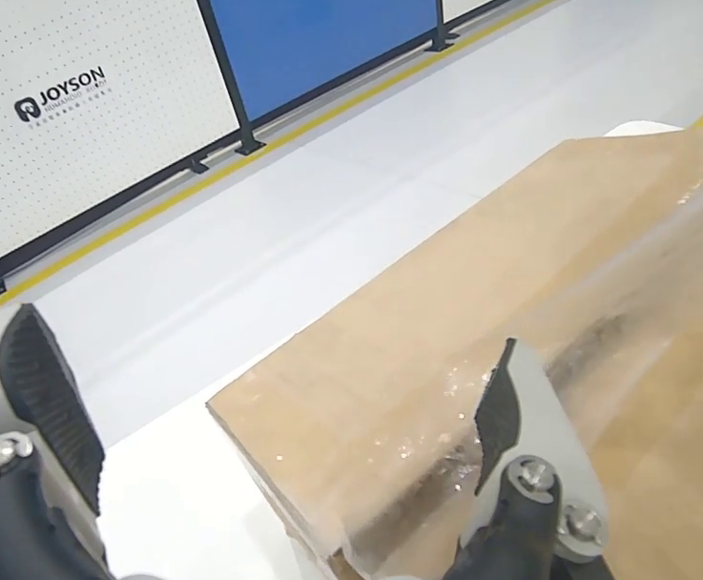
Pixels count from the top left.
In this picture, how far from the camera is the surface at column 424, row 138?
2.153 m
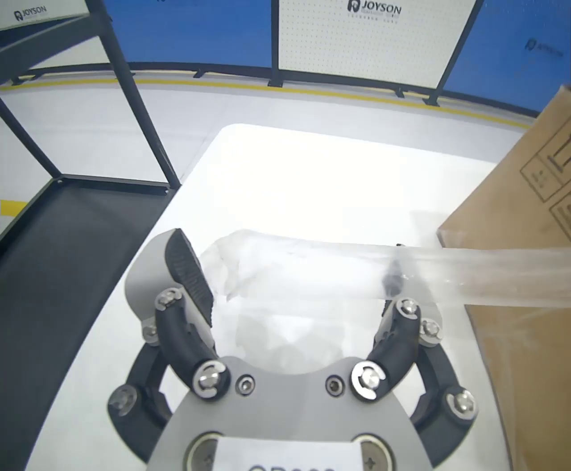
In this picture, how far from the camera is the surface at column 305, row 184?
0.283 m
